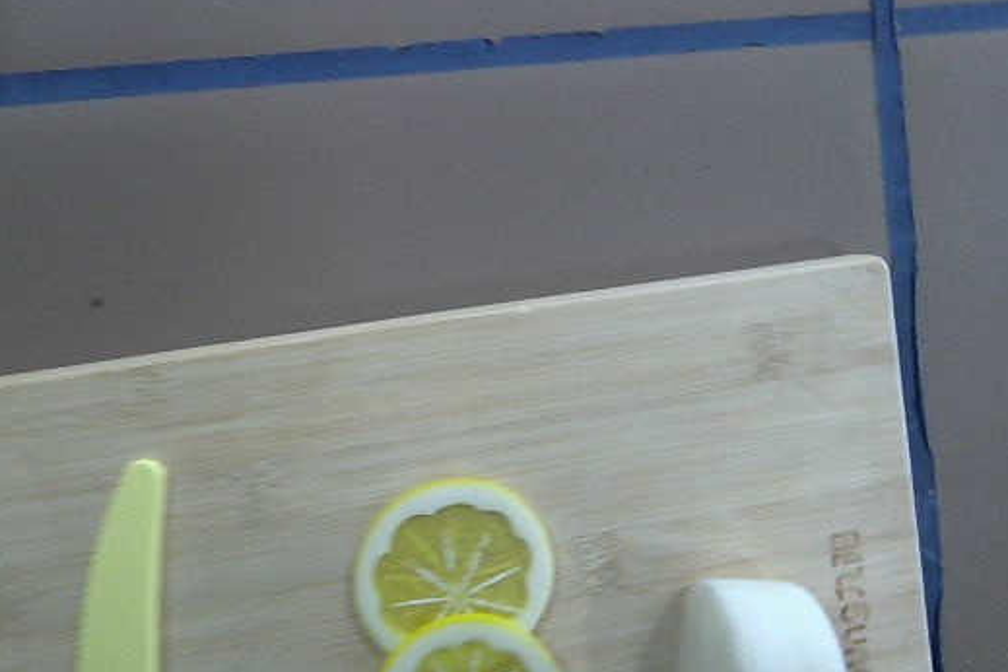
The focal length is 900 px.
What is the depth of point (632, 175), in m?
0.292
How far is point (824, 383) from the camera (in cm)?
28.3
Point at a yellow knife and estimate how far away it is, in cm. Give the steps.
Location: (117, 659)
Endpoints: (84, 598), (159, 599)
Span in pixels = sqrt((159 - 84)**2 + (599 - 598)**2) = 75 px
Real span ~ 2.1 cm
Depth = focal length * real span / span in pixels = 900 * 2.1 / 75 = 25.2 cm
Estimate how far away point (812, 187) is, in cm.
29.9
